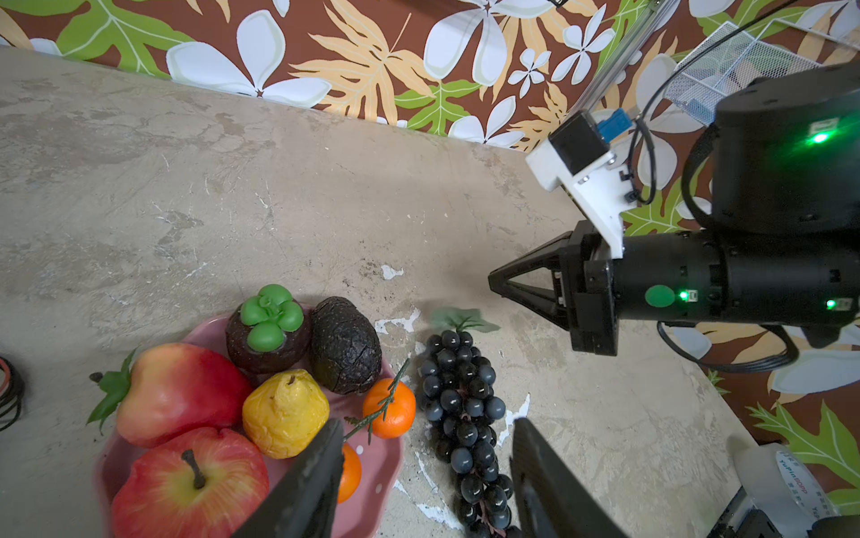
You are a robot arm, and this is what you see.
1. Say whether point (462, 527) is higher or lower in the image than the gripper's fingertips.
lower
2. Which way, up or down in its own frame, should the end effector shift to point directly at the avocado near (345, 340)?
down
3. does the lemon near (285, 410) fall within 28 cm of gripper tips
yes
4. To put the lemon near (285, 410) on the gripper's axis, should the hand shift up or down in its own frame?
down
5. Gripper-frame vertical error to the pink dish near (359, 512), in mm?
168 mm down
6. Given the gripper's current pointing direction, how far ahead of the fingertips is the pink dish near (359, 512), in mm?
around 61 mm
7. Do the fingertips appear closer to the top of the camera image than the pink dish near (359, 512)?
yes
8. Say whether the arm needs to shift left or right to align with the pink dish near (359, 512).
left
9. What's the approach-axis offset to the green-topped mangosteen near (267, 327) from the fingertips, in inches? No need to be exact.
around 4 in
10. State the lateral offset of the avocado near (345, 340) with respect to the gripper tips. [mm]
65 mm to the left
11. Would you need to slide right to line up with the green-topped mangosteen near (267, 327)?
no
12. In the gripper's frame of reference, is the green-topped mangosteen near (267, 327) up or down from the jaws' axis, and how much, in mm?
47 mm down
